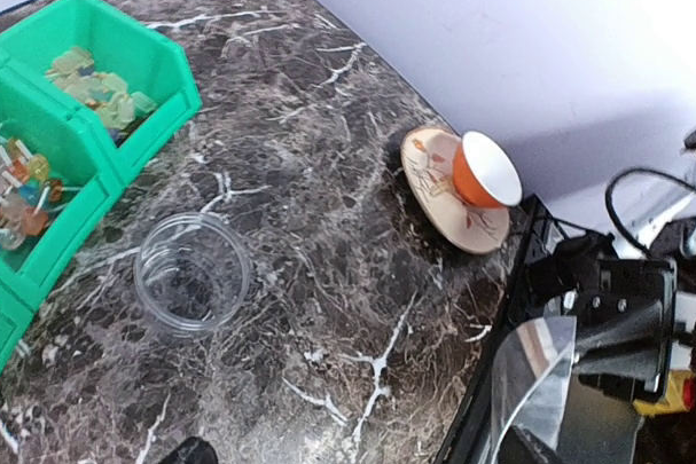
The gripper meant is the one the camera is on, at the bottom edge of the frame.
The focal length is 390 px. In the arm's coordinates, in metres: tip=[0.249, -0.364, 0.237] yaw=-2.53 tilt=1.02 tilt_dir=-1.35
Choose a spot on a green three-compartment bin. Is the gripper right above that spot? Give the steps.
Green three-compartment bin: at (60, 128)
Where the gripper would land: (202, 441)
Error right in the image ≈ -0.157 m
Error up in the image ≈ 0.191 m
Image right, in the arm's axes = (cos(yaw), sin(yaw)) = (cos(-2.53), sin(-2.53)) = (-0.819, -0.574)
Image up, in the arm's axes = (-sin(yaw), cos(yaw)) = (0.574, -0.819)
Move = error right × image right + error up × image up = -0.157 × (-0.819, -0.574) + 0.191 × (0.574, -0.819) = (0.238, -0.066) m
Goal = tip + move = (0.249, -0.364) + (0.238, -0.066) = (0.487, -0.430) m
Distance to move = √(0.238² + (-0.066)²) = 0.247 m
Lined up (within 0.02 m)? 0.247 ≥ 0.02, so no
